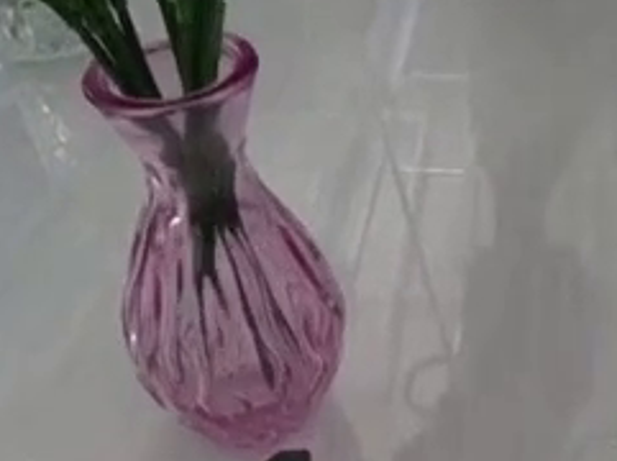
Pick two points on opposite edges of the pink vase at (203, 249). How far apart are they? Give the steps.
True size: about 4.6 cm
Endpoints: (128, 265), (306, 228)
Apparent size = sqrt((306 - 128)^2 + (265 - 228)^2) = 182 px
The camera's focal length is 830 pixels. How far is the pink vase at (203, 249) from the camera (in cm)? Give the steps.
Distance = focal length * true size / apparent size = 830 * 4.6 / 182 = 21.0 cm
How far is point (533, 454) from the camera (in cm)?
24.0
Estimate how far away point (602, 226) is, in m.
0.315
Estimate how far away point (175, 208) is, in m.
0.190
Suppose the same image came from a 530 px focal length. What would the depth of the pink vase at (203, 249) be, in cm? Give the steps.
Distance = focal length * true size / apparent size = 530 * 4.6 / 182 = 13.4 cm
